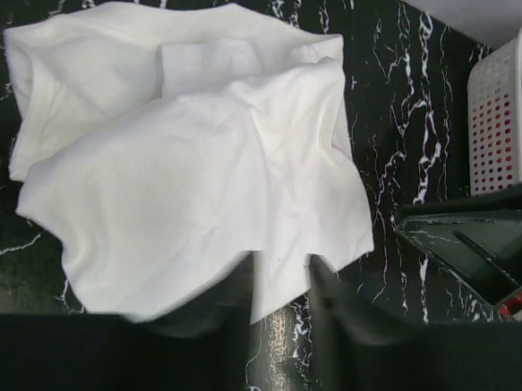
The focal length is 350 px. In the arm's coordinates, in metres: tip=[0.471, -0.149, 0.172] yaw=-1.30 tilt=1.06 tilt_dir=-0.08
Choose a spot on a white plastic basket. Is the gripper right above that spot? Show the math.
White plastic basket: pixel (497, 116)
Going straight down, the gripper lands at: (201, 256)
Gap right in the picture ~ 0.383 m
Gap up in the picture ~ 0.182 m
Picture right, in the arm's axes = (cos(yaw), sin(yaw)) = (cos(-1.30), sin(-1.30)) = (0.267, -0.964)
Picture up, in the arm's axes = (-sin(yaw), cos(yaw)) = (0.964, 0.267)
Move = gap right * picture right + gap up * picture up = 0.383 * (0.267, -0.964) + 0.182 * (0.964, 0.267) = (0.278, -0.321) m
New position = tip + move = (0.471, -0.149) + (0.278, -0.321) = (0.749, -0.470) m
Distance to move = sqrt(0.278**2 + (-0.321)**2) = 0.425 m
Lined up (within 0.02 m)? 0.425 >= 0.02, so no
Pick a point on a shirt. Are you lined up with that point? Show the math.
Shirt: pixel (206, 179)
Going straight down, the gripper lands at: (201, 256)
Gap right in the picture ~ -0.003 m
Gap up in the picture ~ 0.052 m
Picture right, in the arm's axes = (cos(yaw), sin(yaw)) = (cos(-1.30), sin(-1.30)) = (0.267, -0.964)
Picture up, in the arm's axes = (-sin(yaw), cos(yaw)) = (0.964, 0.267)
Move = gap right * picture right + gap up * picture up = -0.003 * (0.267, -0.964) + 0.052 * (0.964, 0.267) = (0.049, 0.017) m
New position = tip + move = (0.471, -0.149) + (0.049, 0.017) = (0.520, -0.132) m
Distance to move = sqrt(0.049**2 + 0.017**2) = 0.052 m
Lined up (within 0.02 m)? 0.052 >= 0.02, so no
